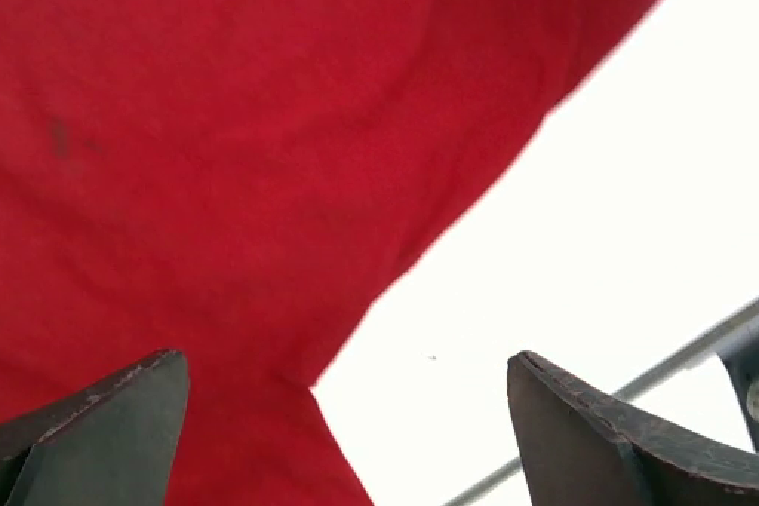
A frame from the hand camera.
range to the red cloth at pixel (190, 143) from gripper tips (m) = 0.151
